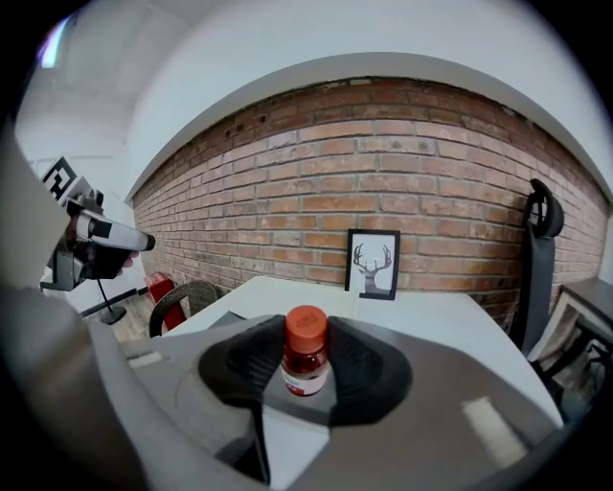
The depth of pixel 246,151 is 49 centimetres.
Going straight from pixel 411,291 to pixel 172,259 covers 150 centimetres.
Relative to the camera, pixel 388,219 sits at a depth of 39 centimetres.
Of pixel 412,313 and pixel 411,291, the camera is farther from pixel 411,291.
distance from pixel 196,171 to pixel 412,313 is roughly 109 centimetres
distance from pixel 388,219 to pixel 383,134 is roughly 26 centimetres
